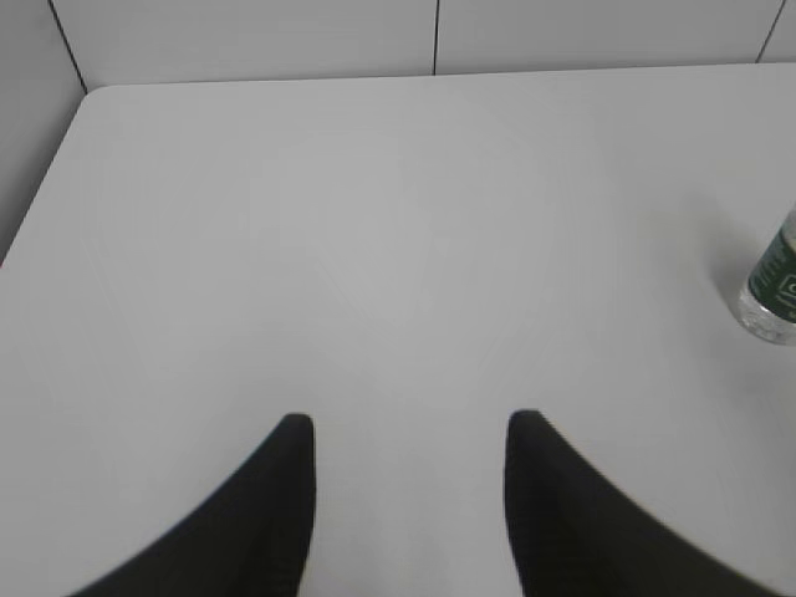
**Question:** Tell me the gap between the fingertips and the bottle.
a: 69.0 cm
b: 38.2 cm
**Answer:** b

